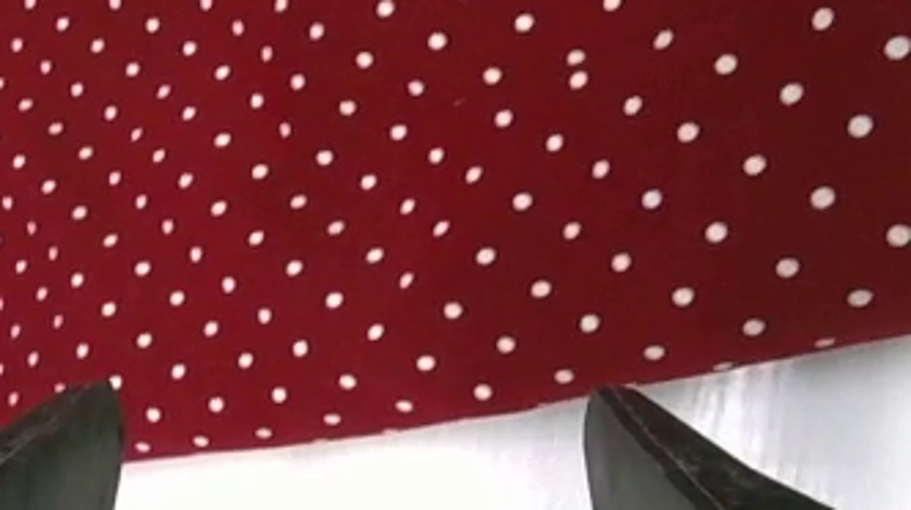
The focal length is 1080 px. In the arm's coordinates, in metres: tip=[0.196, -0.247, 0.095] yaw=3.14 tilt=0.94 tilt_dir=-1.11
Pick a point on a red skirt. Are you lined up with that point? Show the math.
Red skirt: pixel (308, 26)
Where the gripper would land, going straight down: (553, 341)
Gap right in the picture ≈ -0.058 m
Gap up in the picture ≈ 0.066 m
Picture right, in the arm's axes = (cos(yaw), sin(yaw)) = (cos(3.14), sin(3.14)) = (-1.000, 0.002)
Picture up, in the arm's axes = (-sin(yaw), cos(yaw)) = (-0.002, -1.000)
Move = gap right · picture right + gap up · picture up = -0.058 · (-1.000, 0.002) + 0.066 · (-0.002, -1.000) = (0.058, -0.066) m
Goal = tip + move = (0.196, -0.247) + (0.058, -0.066) = (0.254, -0.313) m
Length of the move = √(0.058² + (-0.066)²) = 0.088 m
Lined up (within 0.02 m)? 0.088 ≥ 0.02, so no
